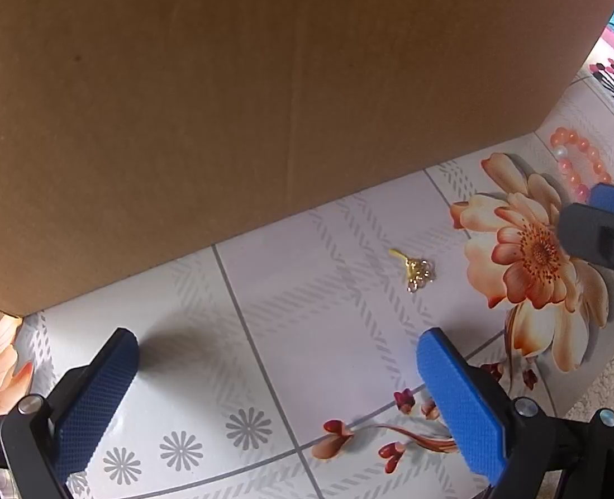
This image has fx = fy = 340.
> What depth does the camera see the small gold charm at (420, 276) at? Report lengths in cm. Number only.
12.6
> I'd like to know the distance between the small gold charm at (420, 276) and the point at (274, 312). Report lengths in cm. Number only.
5.6
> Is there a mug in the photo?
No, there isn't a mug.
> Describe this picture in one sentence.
A gripper with blue pads is over a light, flower-patterned surface that holds a brown cardboard box, a small gold trinket and a string of pinkish-orange beads.
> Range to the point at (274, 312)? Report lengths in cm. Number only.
11.7
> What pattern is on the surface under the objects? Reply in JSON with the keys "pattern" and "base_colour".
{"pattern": "flowers and tile-like squares", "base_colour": "white"}
